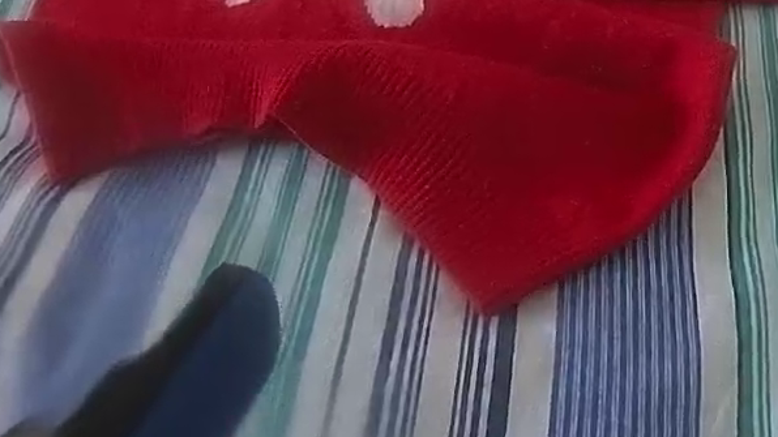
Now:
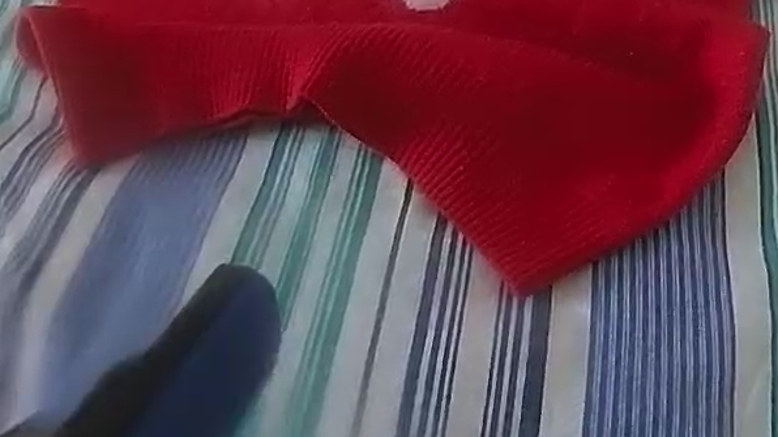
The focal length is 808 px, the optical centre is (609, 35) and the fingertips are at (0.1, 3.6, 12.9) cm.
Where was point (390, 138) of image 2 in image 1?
[358, 156]
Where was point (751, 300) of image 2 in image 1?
[717, 321]
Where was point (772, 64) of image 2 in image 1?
[740, 81]
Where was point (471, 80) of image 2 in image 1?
[438, 97]
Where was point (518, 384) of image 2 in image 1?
[483, 402]
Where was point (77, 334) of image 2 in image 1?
[52, 348]
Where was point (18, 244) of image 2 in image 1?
out of view
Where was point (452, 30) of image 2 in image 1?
[419, 47]
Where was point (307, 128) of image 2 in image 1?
[276, 145]
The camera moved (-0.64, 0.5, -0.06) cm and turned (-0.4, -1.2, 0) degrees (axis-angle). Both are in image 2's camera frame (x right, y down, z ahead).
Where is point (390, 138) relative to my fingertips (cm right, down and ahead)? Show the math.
Same point in image 1: (358, 156)
Lens distortion: too large to triangulate
Estimated depth ≈ 30.1 cm
Right of the camera ≈ -8.4 cm
Down from the camera ≈ 4.0 cm
From the fingertips = (right, down, depth) - fingertips = (-8.4, 4.0, 30.1) - (0.1, 3.6, 12.9) = (-8.5, 0.4, 17.2) cm
Is that point where the fingertips would close? no
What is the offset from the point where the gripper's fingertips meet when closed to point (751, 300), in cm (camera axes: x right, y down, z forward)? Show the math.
Same point in image 1: (717, 321)
Lens distortion: too large to triangulate
Estimated depth ≈ 27.5 cm
Right of the camera ≈ 5.1 cm
Down from the camera ≈ 9.5 cm
From the fingertips = (right, down, depth) - fingertips = (5.1, 9.5, 27.5) - (0.1, 3.6, 12.9) = (5.0, 5.9, 14.6) cm
Is that point where the fingertips would close? no
